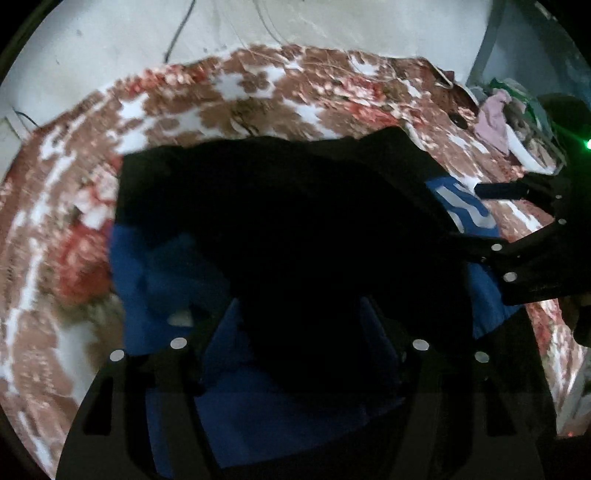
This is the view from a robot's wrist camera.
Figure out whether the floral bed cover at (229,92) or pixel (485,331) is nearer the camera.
Should be pixel (485,331).
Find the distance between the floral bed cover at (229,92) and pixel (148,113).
Roughly 20.8 centimetres.
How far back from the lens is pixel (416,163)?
Somewhere near 31.2 centimetres.
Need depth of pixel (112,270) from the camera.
Roughly 17.0 centimetres.
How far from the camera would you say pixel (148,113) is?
It's about 38.5 centimetres away.
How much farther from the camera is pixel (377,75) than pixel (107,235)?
Close to 37.4 centimetres.
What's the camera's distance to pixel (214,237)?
Looks like 19.1 centimetres.
